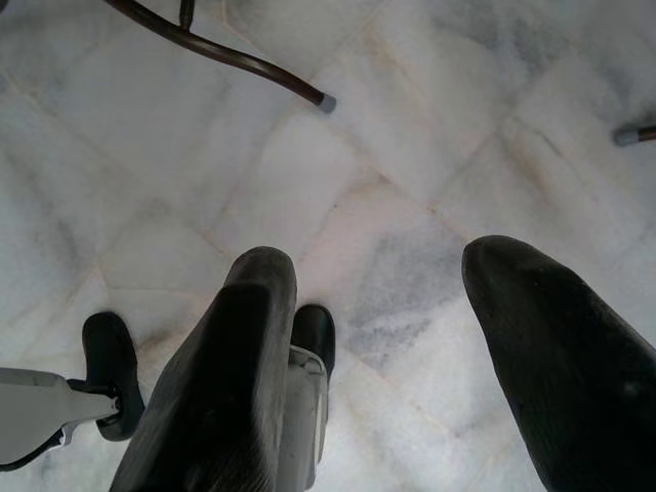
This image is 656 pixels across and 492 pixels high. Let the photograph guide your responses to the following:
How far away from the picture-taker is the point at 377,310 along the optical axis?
634 mm

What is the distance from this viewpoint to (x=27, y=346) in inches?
25.43

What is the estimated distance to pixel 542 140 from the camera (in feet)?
2.152

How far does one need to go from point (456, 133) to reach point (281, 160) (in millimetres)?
288

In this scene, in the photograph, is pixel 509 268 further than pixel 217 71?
No

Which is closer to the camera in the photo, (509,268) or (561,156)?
(509,268)

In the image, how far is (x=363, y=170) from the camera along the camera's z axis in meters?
0.658

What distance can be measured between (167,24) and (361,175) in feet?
1.114

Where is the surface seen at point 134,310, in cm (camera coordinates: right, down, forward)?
(-30.2, 11.3, 64.4)

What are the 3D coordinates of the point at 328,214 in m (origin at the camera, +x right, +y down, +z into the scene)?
(0.005, -0.038, 0.648)

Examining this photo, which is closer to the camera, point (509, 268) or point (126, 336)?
point (509, 268)

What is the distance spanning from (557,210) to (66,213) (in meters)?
0.795

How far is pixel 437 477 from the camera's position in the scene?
61.7cm

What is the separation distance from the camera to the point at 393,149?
66.1 centimetres

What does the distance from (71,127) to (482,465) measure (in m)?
0.852

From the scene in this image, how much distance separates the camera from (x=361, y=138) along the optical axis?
2.173 ft

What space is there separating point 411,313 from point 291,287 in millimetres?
559

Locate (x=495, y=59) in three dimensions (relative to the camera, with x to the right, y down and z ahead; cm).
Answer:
(28.1, -29.4, 66.6)

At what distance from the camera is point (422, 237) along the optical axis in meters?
0.640

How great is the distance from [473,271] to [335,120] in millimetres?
604

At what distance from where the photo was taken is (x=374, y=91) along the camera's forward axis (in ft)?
2.186
